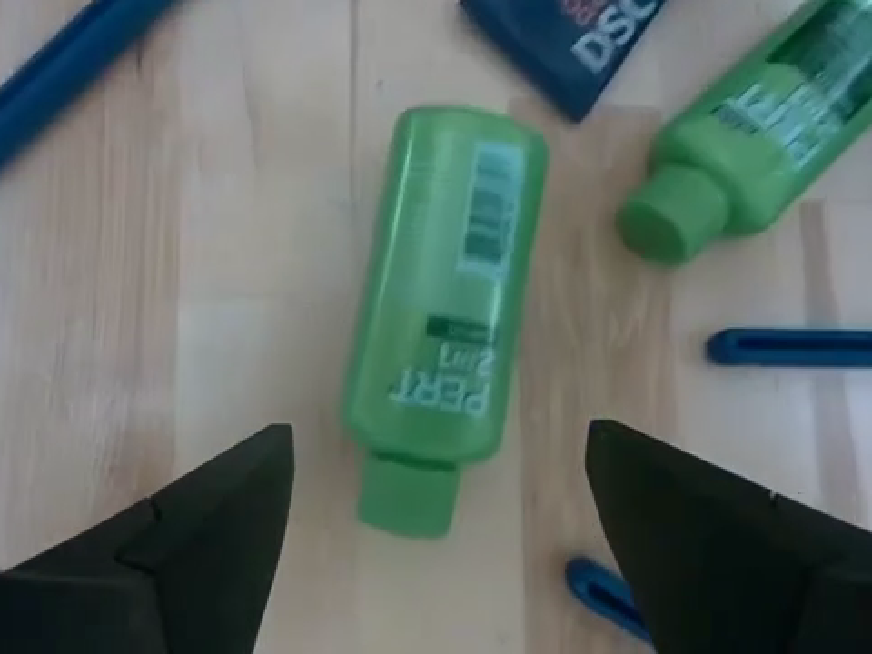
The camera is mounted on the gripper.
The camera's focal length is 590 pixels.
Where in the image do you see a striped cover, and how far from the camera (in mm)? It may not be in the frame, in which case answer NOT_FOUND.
NOT_FOUND
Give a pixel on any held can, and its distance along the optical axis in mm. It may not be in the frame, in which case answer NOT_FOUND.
NOT_FOUND
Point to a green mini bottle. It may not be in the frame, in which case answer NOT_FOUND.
440,313
